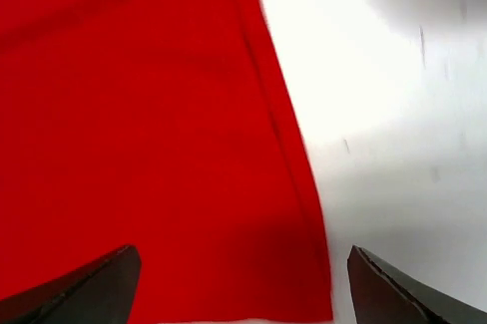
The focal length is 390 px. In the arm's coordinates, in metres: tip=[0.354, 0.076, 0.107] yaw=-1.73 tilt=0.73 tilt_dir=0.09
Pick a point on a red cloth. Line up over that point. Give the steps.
Red cloth: at (116, 112)
Going straight down, the gripper lands at: (283, 213)
Offset right in the picture ~ -0.106 m
Offset up in the picture ~ 0.061 m
Picture right, in the arm's axes = (cos(yaw), sin(yaw)) = (cos(-1.73), sin(-1.73)) = (-0.159, -0.987)
Picture up, in the arm's axes = (-sin(yaw), cos(yaw)) = (0.987, -0.159)
Move = offset right * picture right + offset up * picture up = -0.106 * (-0.159, -0.987) + 0.061 * (0.987, -0.159) = (0.077, 0.095) m
Target = tip + move = (0.354, 0.076) + (0.077, 0.095) = (0.431, 0.171) m
Length of the move = sqrt(0.077**2 + 0.095**2) = 0.122 m
Lined up already (within 0.02 m)? 0.122 >= 0.02, so no
